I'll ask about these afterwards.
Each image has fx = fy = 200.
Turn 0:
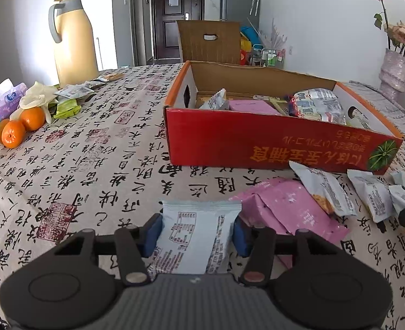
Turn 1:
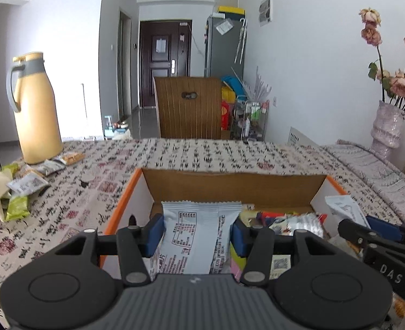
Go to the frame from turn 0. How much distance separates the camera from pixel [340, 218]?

about 16.7 cm

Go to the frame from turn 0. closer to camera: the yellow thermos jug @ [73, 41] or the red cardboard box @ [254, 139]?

the red cardboard box

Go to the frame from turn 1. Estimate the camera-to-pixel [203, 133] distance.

about 118.2 cm

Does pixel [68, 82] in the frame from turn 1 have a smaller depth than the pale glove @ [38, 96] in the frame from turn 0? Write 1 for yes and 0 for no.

0

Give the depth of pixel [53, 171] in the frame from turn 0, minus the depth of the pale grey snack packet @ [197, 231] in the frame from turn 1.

8.2 cm

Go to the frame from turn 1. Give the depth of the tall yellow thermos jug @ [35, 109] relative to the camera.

about 38.0 cm

